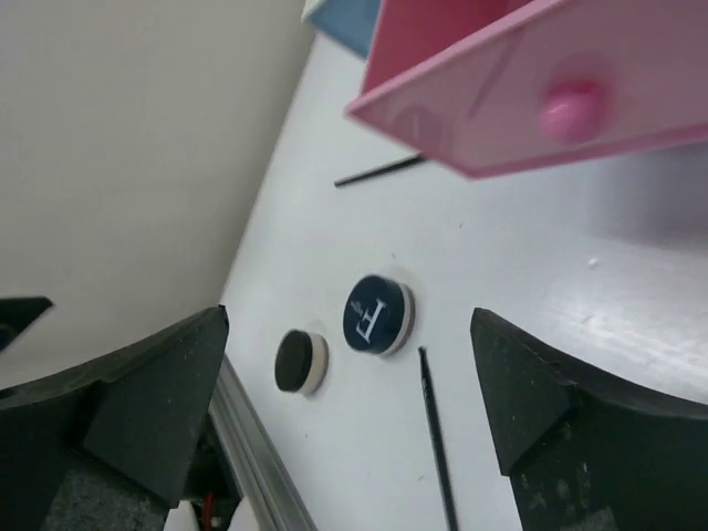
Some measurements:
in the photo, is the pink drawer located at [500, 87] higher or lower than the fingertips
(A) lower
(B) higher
(B) higher
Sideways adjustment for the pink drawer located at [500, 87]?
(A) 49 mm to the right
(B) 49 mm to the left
(A) 49 mm to the right
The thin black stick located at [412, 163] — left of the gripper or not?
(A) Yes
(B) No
(B) No
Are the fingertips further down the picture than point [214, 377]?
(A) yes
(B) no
(B) no
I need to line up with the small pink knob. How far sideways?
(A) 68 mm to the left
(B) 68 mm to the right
(B) 68 mm to the right
